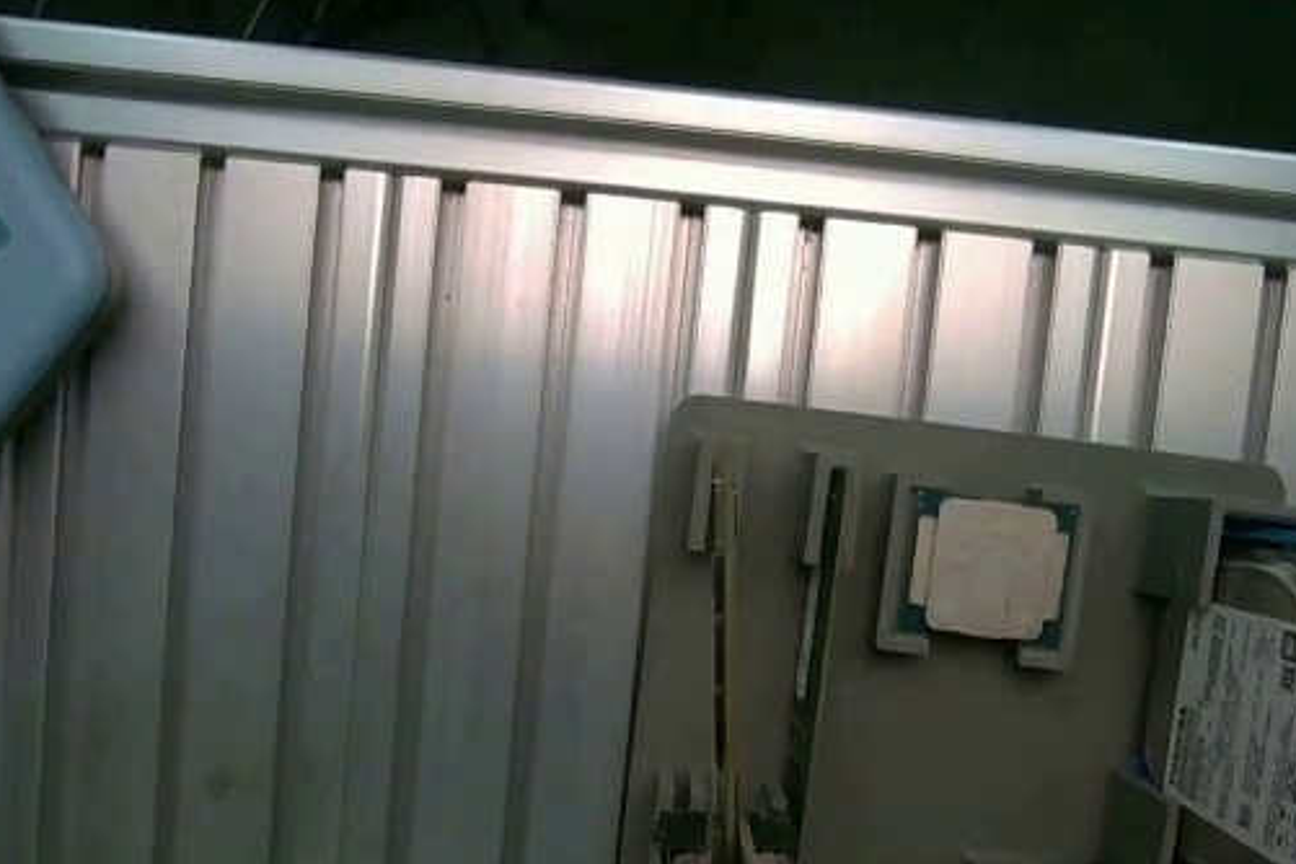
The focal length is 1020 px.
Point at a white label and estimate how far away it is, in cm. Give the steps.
Location: (1258, 694)
Edges: (1238, 839), (1272, 619)
Apparent size = √((1272 - 1238)² + (839 - 619)²) = 223 px
True size ≈ 6.1 cm
Depth = focal length · true size / apparent size = 1020 · 6.1 / 223 = 27.9 cm
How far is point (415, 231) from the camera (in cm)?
33.8
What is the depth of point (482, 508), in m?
0.342
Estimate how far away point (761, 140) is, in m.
0.338
